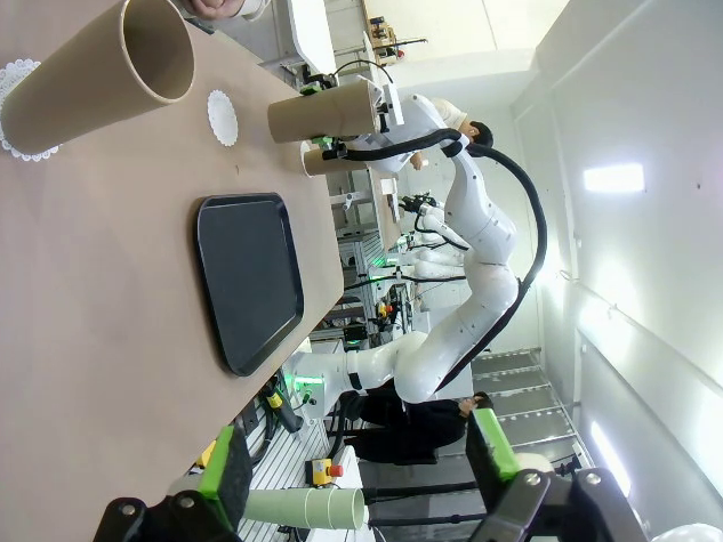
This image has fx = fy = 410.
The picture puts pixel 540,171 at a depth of 4.5 meters.
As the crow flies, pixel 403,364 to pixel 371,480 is 3.0 meters.
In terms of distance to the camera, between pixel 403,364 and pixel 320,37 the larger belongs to pixel 320,37.
